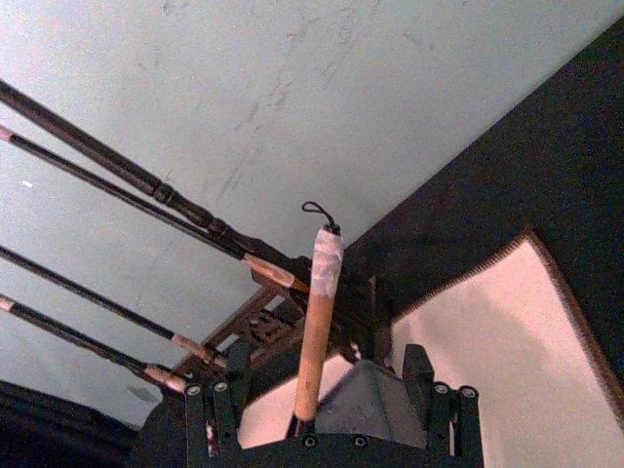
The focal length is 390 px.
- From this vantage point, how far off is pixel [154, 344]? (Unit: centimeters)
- That's 70.0 centimeters.
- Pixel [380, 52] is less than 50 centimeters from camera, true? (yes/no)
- yes
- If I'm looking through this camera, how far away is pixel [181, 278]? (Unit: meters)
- I'd estimate 0.563 meters.
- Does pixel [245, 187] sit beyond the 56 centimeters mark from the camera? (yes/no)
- no
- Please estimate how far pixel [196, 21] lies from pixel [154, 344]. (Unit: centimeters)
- That's roughly 56.8 centimeters.
